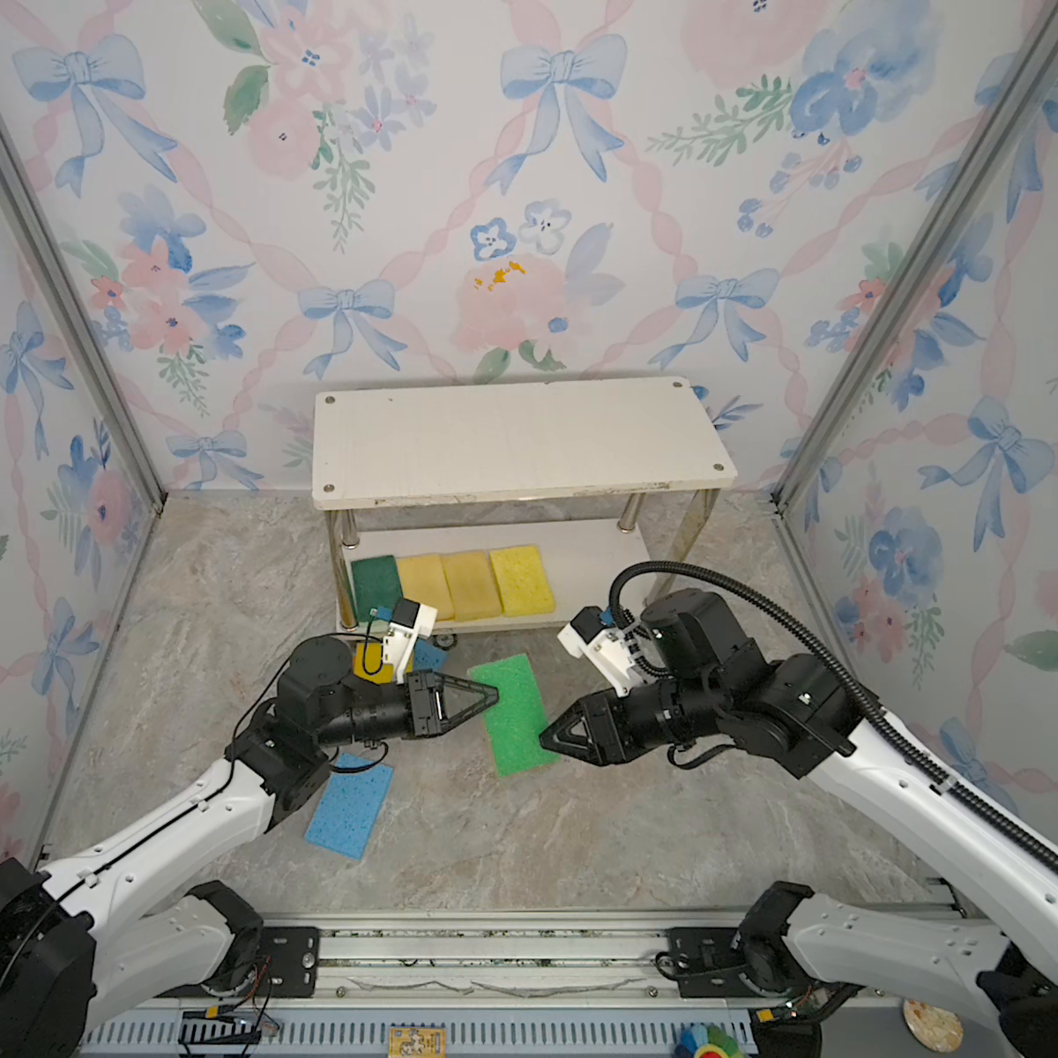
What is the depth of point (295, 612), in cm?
106.9
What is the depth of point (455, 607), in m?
0.97
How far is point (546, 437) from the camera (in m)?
0.82
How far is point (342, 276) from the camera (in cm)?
95.0
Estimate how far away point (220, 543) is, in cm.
115.7
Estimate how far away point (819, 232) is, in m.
0.90
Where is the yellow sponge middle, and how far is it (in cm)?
(473, 594), 99.0 cm
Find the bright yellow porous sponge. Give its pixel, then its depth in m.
(524, 587), 1.003 m
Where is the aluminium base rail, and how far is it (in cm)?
(495, 987), 74.2 cm
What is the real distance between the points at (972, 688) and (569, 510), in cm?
63.1
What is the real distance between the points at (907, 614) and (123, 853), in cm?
103.9
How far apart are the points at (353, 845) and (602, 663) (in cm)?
41.6
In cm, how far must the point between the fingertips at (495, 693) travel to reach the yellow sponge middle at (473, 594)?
29.7
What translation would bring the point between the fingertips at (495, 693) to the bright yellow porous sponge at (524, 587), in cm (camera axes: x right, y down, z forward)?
7.2, -10.3, 29.6
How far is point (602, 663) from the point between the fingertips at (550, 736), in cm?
10.7
